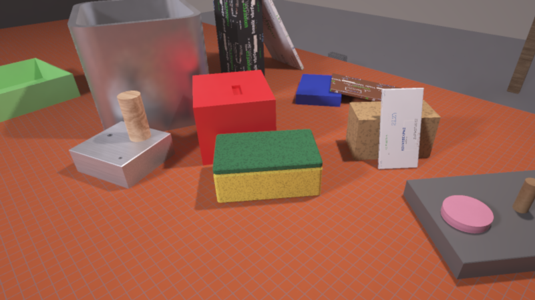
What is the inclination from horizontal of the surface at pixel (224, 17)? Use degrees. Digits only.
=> 90
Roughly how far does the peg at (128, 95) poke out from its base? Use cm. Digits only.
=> 4.7
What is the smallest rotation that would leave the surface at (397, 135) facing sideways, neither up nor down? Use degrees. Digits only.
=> 19
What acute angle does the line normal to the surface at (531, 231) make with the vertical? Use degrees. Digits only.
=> 0
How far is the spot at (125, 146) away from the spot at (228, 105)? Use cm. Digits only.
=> 11.4
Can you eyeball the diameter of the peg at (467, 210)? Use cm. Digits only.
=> 3.6
